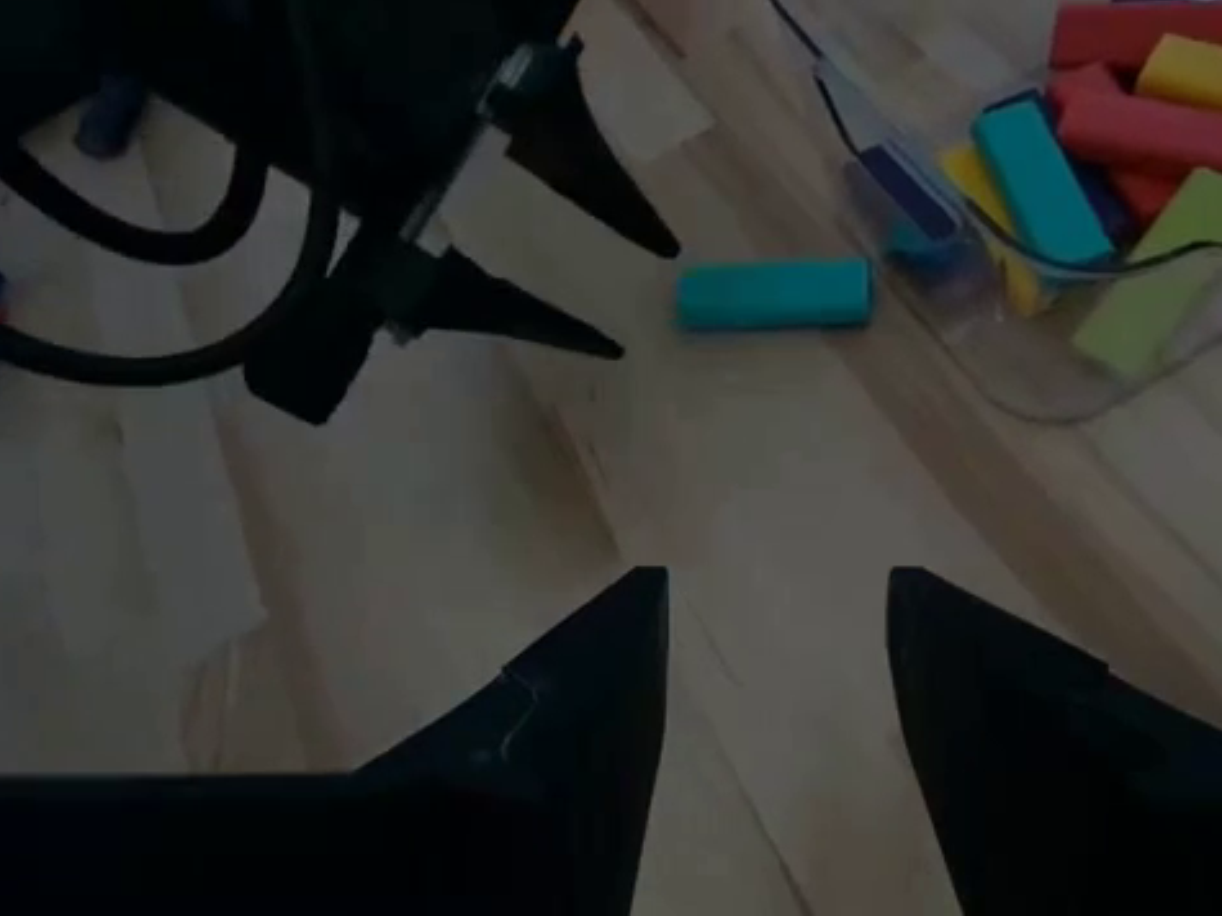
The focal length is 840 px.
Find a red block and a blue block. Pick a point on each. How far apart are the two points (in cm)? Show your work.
Red block: pixel (1112, 32), depth ≈ 32.8 cm
Blue block: pixel (1061, 230), depth ≈ 28.8 cm
Difference across the image ≈ 9.8 cm
Depth difference = 32.8 − 28.8 = 4.0 cm
Straight-line distance = √(difference across the image² + depth difference²) = √(9.8² + 4.0²) = 10.6 cm
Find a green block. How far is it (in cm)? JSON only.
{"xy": [1146, 307], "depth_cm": 28.2}
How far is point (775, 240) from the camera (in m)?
0.36
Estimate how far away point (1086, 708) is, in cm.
6.7
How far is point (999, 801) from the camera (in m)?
0.07
